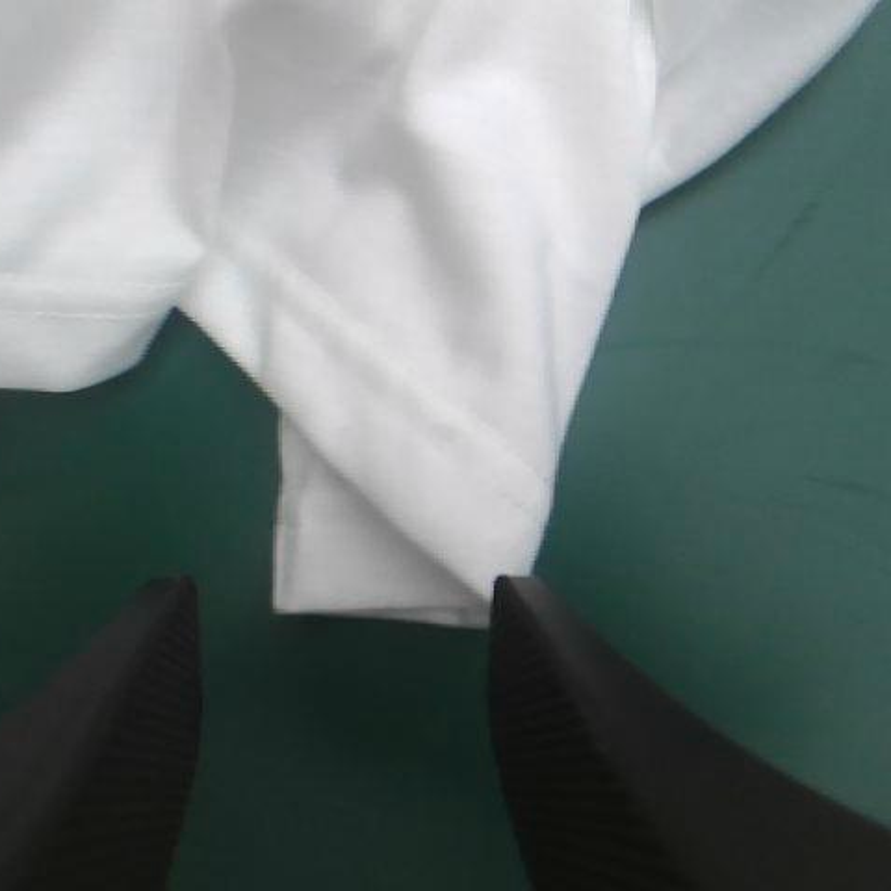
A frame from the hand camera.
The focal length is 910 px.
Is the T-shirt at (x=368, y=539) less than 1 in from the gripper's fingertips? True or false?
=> False
